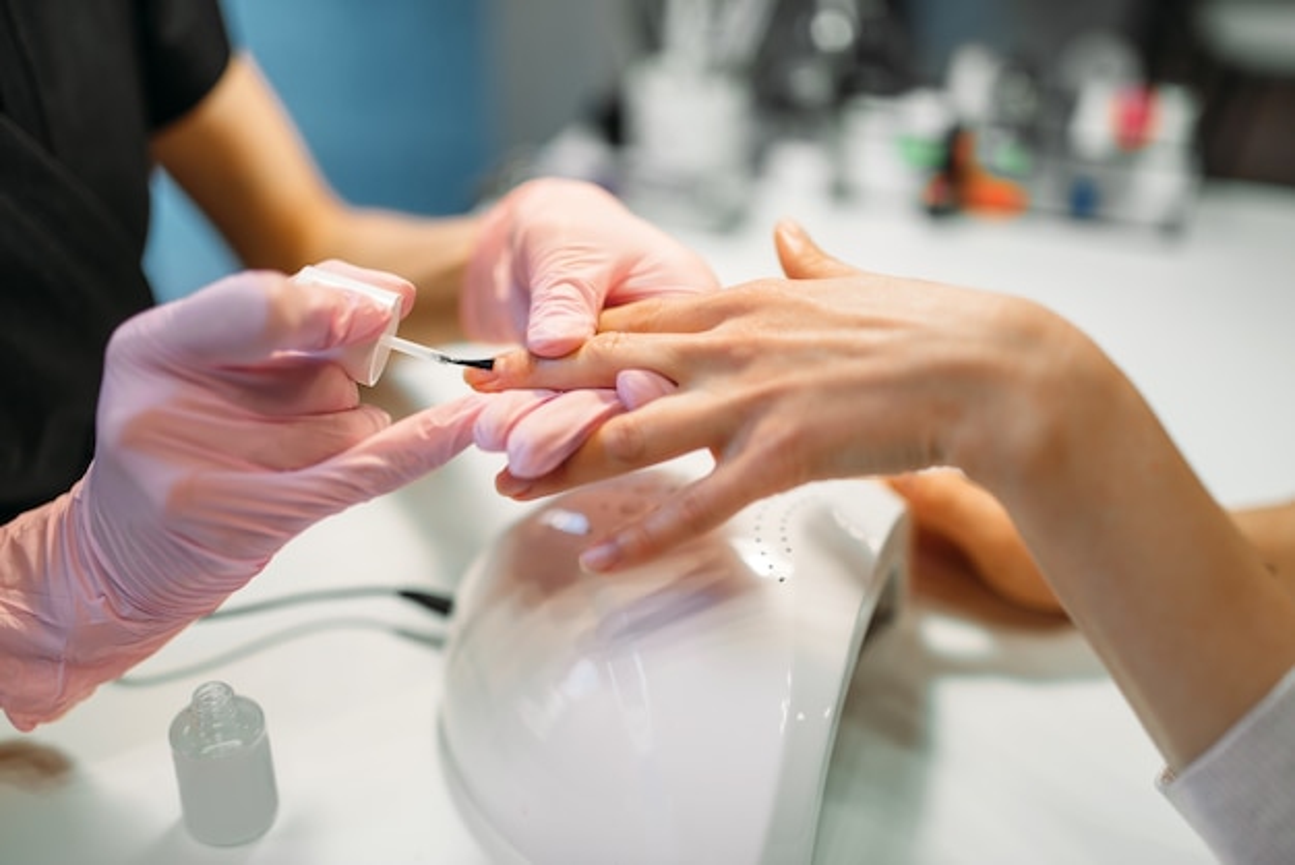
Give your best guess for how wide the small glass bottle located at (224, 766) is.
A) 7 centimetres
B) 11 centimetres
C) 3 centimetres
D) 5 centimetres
C
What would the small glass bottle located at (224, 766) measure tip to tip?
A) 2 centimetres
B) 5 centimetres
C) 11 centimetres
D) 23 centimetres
B
